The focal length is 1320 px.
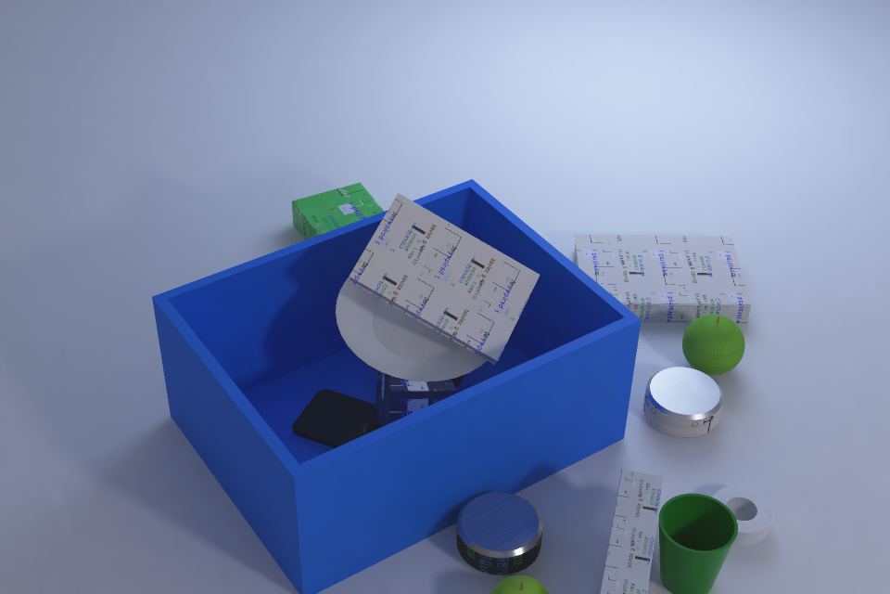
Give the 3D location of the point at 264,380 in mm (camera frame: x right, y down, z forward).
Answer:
(-204, 95, 1499)

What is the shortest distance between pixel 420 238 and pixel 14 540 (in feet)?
1.68

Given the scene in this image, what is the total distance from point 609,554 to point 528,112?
92.6cm

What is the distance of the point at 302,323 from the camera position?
4.867 ft

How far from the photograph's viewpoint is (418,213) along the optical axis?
4.599 feet

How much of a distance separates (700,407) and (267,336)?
0.48m

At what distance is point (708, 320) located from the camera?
1.51 meters

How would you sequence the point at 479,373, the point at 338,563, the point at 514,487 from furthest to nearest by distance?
the point at 479,373, the point at 514,487, the point at 338,563

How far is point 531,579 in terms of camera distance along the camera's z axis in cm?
122.9

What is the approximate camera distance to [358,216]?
169.3cm

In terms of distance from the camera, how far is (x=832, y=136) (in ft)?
6.35

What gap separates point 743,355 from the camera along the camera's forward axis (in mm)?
1513

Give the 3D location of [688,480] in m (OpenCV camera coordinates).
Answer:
(0.258, 0.194, 1.401)

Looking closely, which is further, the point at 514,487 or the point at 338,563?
the point at 514,487

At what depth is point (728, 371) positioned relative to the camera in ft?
4.97

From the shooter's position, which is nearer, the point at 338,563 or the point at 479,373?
the point at 338,563

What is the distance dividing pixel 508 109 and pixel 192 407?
81.0cm
